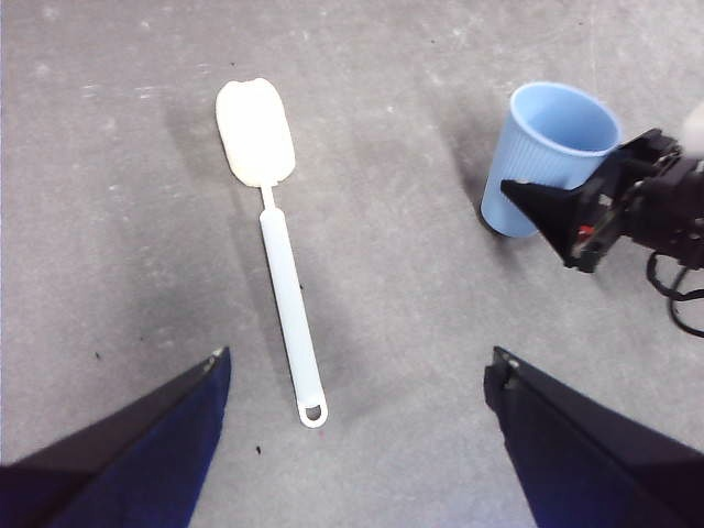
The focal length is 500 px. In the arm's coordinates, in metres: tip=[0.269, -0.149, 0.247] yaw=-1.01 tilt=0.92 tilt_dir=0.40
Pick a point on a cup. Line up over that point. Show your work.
Cup: at (545, 154)
Going straight down, the gripper lands at: (285, 497)
Offset right in the image ~ 0.159 m
Offset up in the image ~ 0.216 m
Image right, in the arm's axes = (cos(yaw), sin(yaw)) = (cos(-1.01), sin(-1.01)) = (0.532, -0.847)
Image up, in the arm's axes = (-sin(yaw), cos(yaw)) = (0.847, 0.532)
Move = offset right * image right + offset up * image up = 0.159 * (0.532, -0.847) + 0.216 * (0.847, 0.532) = (0.268, -0.020) m
New position = tip + move = (0.269, -0.149) + (0.268, -0.020) = (0.537, -0.169) m
Distance to move = sqrt(0.268**2 + (-0.020)**2) = 0.269 m
Lined up to begin with (within 0.02 m)? 0.269 >= 0.02, so no
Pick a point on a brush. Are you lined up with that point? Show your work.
Brush: at (281, 253)
Going straight down, the gripper lands at: (285, 497)
Offset right in the image ~ -0.019 m
Offset up in the image ~ 0.164 m
Image right, in the arm's axes = (cos(yaw), sin(yaw)) = (cos(-1.01), sin(-1.01)) = (0.532, -0.847)
Image up, in the arm's axes = (-sin(yaw), cos(yaw)) = (0.847, 0.532)
Move = offset right * image right + offset up * image up = -0.019 * (0.532, -0.847) + 0.164 * (0.847, 0.532) = (0.129, 0.103) m
New position = tip + move = (0.269, -0.149) + (0.129, 0.103) = (0.398, -0.046) m
Distance to move = sqrt(0.129**2 + 0.103**2) = 0.165 m
Lined up (within 0.02 m)? 0.165 >= 0.02, so no
